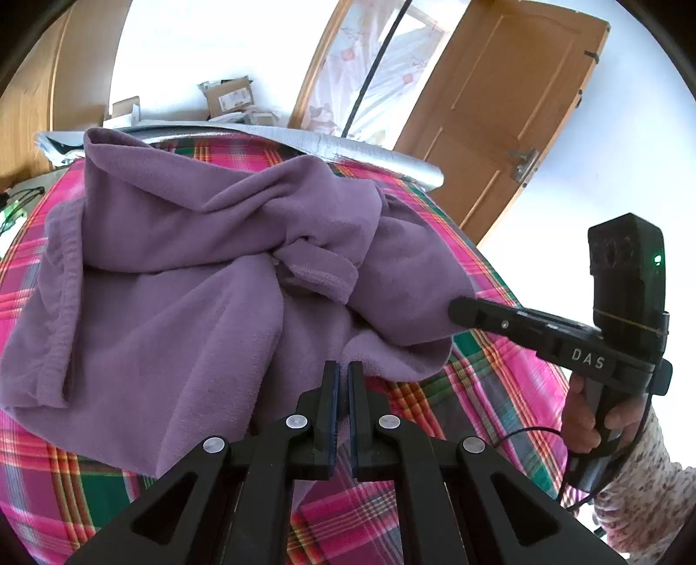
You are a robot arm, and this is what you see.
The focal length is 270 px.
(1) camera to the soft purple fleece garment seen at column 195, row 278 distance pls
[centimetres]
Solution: 17.9
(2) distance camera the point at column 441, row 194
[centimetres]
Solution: 134.7
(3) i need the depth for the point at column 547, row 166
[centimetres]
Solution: 94.4
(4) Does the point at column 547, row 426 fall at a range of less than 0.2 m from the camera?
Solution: No.
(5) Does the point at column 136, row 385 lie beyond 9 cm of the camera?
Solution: Yes.
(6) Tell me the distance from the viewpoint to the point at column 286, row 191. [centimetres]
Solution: 16.9
